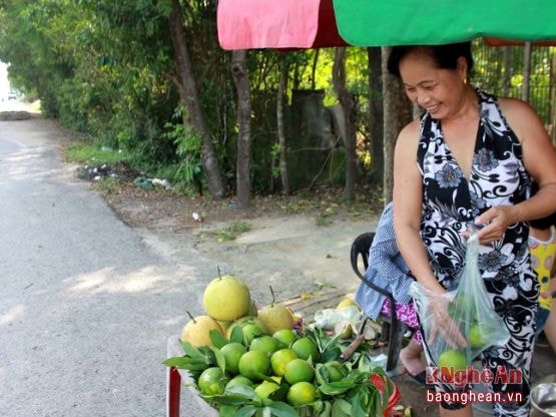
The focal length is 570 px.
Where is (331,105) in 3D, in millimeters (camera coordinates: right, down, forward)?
(846, -1635, 9060)

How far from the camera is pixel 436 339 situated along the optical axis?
76.1 inches

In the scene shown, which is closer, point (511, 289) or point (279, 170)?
point (511, 289)

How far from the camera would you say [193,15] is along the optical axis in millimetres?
8332

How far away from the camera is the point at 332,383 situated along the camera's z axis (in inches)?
62.2

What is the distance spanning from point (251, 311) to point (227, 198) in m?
6.54

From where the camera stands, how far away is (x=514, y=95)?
8.24m

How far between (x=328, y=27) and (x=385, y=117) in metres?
2.11

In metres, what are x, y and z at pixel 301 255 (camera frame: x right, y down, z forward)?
(0.24, 0.49, 5.96)

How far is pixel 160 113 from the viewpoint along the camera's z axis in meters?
11.2

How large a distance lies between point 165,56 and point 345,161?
3159mm

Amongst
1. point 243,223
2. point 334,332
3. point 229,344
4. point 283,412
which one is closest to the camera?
point 283,412

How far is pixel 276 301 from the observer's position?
476 centimetres

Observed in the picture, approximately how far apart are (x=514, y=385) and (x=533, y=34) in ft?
4.25

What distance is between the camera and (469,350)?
6.21ft

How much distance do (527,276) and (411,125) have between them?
0.66 metres

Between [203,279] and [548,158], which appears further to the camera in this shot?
[203,279]

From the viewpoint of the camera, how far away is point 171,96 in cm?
1075

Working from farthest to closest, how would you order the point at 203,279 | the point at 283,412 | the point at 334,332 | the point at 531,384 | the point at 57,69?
the point at 57,69 → the point at 203,279 → the point at 334,332 → the point at 531,384 → the point at 283,412

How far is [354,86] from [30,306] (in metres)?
5.53

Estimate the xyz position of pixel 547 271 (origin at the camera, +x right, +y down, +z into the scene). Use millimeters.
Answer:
(1377, 320, 2895)

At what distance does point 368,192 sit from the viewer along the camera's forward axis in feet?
28.5

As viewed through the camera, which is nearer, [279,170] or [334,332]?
[334,332]
